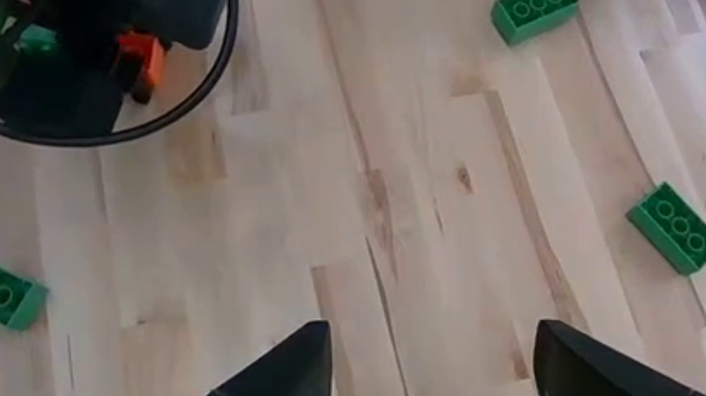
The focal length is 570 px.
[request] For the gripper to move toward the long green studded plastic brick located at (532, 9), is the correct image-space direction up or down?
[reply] Up.
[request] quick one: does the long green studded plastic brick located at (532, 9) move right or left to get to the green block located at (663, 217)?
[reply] Right.
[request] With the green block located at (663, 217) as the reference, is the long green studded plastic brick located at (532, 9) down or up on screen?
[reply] Up.
